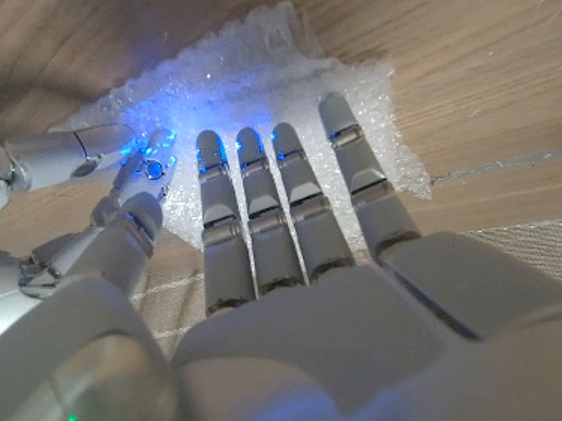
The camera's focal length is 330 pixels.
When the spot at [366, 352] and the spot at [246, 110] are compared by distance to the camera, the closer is the spot at [366, 352].
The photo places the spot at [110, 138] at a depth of 16.1 cm.
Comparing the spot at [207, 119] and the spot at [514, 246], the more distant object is the spot at [514, 246].
